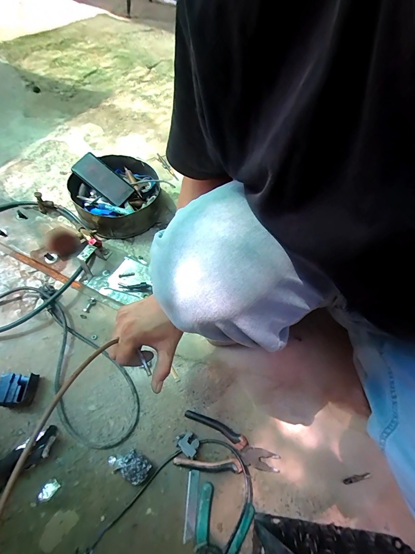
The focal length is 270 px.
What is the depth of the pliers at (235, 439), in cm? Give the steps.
Edge pixels: (185, 412), (278, 472)
Real size parallel to the image plane ~ 20.9 cm
Size in pixels = sqrt((278 - 185)**2 + (472 - 412)**2) = 111 px
Depth = focal length * real size / size in pixels = 270 * 20.9 / 111 = 50.8 cm
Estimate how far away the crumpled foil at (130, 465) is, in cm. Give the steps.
Edge pixels: (110, 456), (144, 482)
Real size parallel to the image plane ~ 7.6 cm
Size in pixels = sqrt((144 - 110)**2 + (482 - 456)**2) = 43 px
Depth = focal length * real size / size in pixels = 270 * 7.6 / 43 = 47.7 cm
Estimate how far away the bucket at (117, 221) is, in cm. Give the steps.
Edge pixels: (67, 189), (161, 189)
Real size parallel to the image plane ~ 26.9 cm
Size in pixels = 161 - 67 = 94 px
Depth = focal length * real size / size in pixels = 270 * 26.9 / 94 = 77.3 cm
